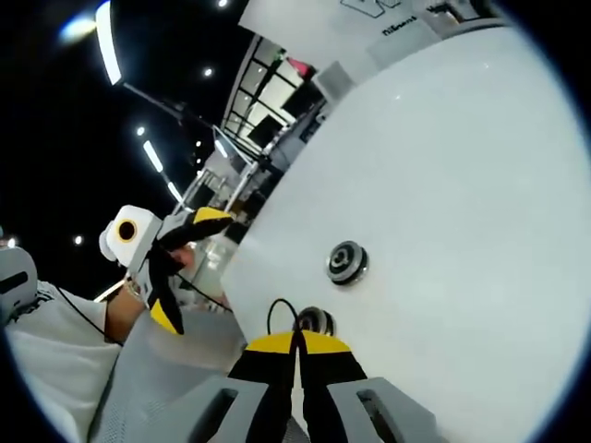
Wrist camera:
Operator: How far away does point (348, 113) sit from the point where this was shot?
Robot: 57.5 centimetres.
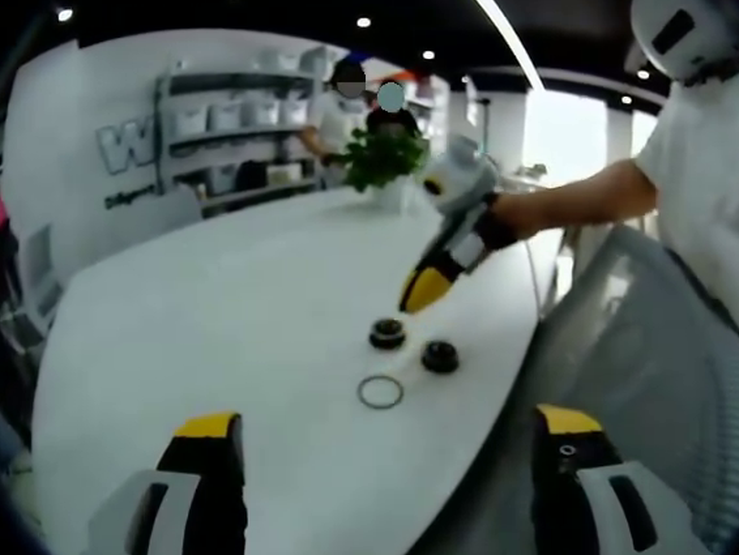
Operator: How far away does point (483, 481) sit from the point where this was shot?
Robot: 17.0 centimetres.
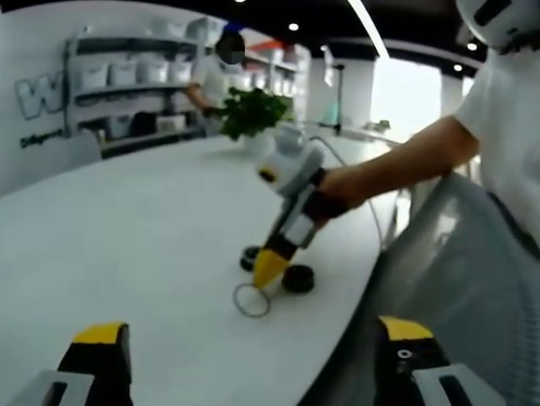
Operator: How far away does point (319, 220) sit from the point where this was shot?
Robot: 30.5 centimetres.
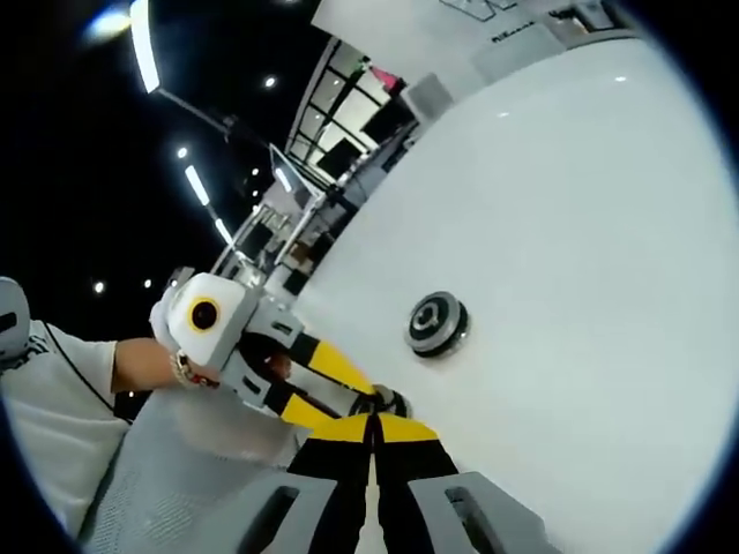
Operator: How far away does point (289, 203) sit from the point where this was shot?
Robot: 475.9 centimetres.
